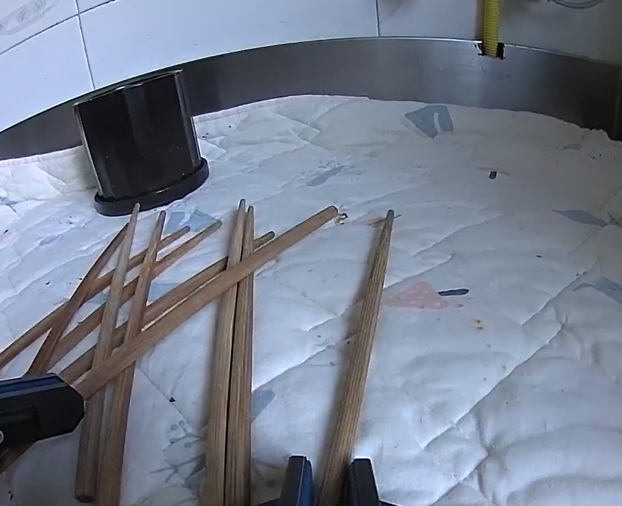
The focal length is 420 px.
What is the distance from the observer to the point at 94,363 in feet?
0.575

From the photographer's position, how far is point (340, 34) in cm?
43.1

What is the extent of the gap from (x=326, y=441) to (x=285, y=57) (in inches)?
15.81

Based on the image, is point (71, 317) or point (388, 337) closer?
point (388, 337)

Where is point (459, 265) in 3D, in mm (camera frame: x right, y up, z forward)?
(78, -4, 213)

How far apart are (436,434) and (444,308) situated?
0.069 meters

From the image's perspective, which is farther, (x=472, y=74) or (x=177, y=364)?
(x=472, y=74)

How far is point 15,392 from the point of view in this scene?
11.5cm

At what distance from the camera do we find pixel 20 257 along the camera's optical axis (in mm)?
320

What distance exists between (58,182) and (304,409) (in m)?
0.471

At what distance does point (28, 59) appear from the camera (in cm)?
41.4

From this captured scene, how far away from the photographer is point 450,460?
116mm

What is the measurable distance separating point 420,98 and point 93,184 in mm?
379

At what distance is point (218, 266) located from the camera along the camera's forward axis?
23.8 cm

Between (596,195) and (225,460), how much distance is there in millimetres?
323

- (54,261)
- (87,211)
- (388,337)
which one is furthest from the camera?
(87,211)

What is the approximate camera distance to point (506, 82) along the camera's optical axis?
0.420 metres

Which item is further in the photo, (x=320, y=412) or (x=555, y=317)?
(x=555, y=317)

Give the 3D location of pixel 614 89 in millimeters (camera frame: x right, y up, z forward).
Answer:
(371, 237, 408)

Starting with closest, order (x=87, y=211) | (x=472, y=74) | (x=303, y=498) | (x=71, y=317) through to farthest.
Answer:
1. (x=303, y=498)
2. (x=71, y=317)
3. (x=87, y=211)
4. (x=472, y=74)

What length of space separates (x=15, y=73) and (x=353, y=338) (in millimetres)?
554

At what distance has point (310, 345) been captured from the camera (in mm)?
172

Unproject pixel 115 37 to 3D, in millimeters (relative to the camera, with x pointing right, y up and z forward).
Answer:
(-225, 270, 418)
